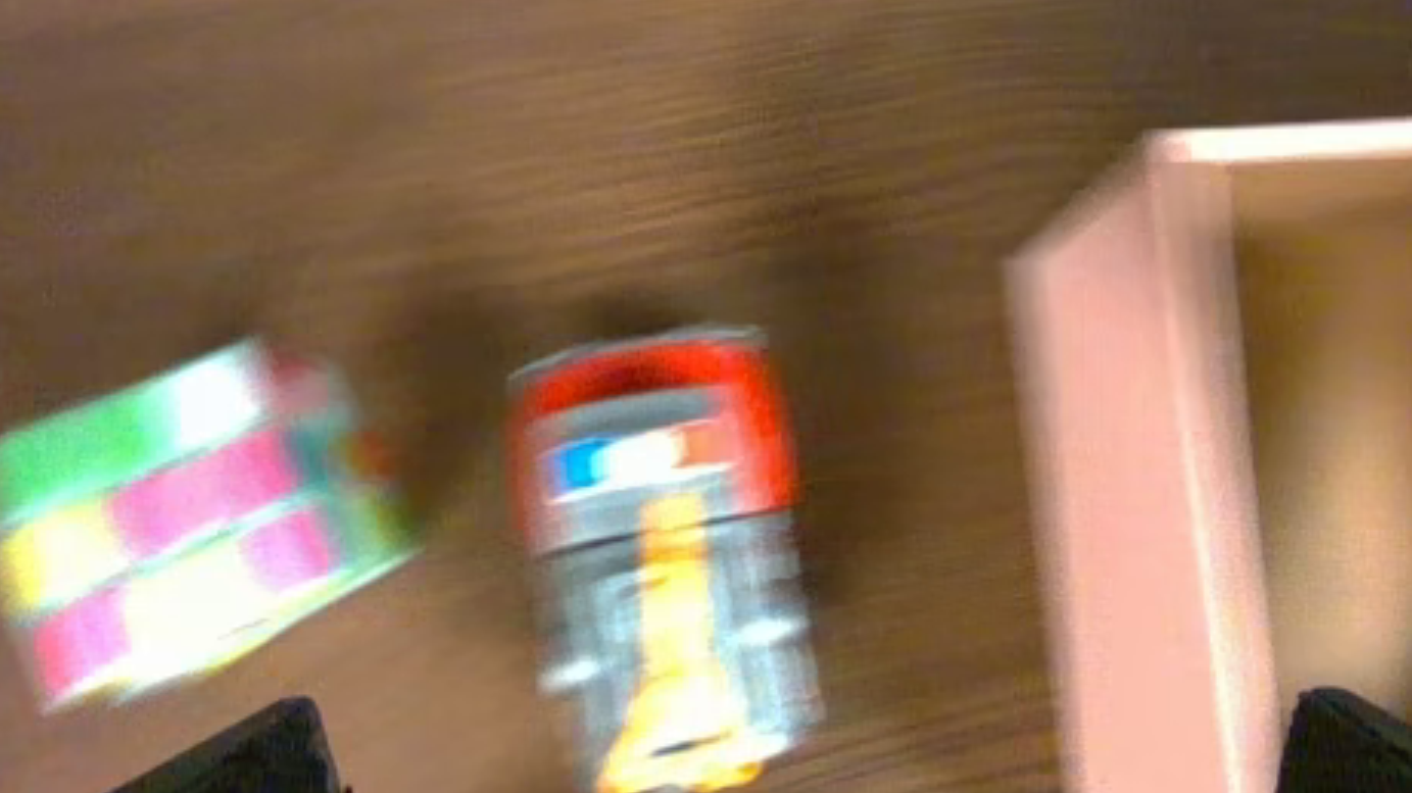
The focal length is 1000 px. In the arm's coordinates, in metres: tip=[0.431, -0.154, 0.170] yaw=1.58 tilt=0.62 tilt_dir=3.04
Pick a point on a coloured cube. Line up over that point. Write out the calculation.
Coloured cube: pixel (176, 518)
Going straight down, the gripper lands at: (773, 645)
Offset right in the image ≈ -0.126 m
Offset up in the image ≈ 0.025 m
Image right, in the arm's axes = (cos(yaw), sin(yaw)) = (cos(1.58), sin(1.58)) = (-0.009, 1.000)
Image up, in the arm's axes = (-sin(yaw), cos(yaw)) = (-1.000, -0.009)
Move = offset right · image right + offset up · image up = -0.126 · (-0.009, 1.000) + 0.025 · (-1.000, -0.009) = (-0.024, -0.126) m
Goal = tip + move = (0.431, -0.154) + (-0.024, -0.126) = (0.407, -0.280) m
Distance to move = √((-0.024)² + (-0.126)²) = 0.128 m
Lined up to begin with (within 0.02 m)? 0.128 ≥ 0.02, so no
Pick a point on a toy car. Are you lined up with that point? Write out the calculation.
Toy car: pixel (660, 564)
Going straight down, the gripper lands at: (773, 645)
Offset right in the image ≈ -0.023 m
Offset up in the image ≈ 0.017 m
Image right, in the arm's axes = (cos(yaw), sin(yaw)) = (cos(1.58), sin(1.58)) = (-0.009, 1.000)
Image up, in the arm's axes = (-sin(yaw), cos(yaw)) = (-1.000, -0.009)
Move = offset right · image right + offset up · image up = -0.023 · (-0.009, 1.000) + 0.017 · (-1.000, -0.009) = (-0.017, -0.023) m
Goal = tip + move = (0.431, -0.154) + (-0.017, -0.023) = (0.414, -0.177) m
Distance to move = √((-0.017)² + (-0.023)²) = 0.029 m
Lined up (within 0.02 m)? 0.029 ≥ 0.02, so no
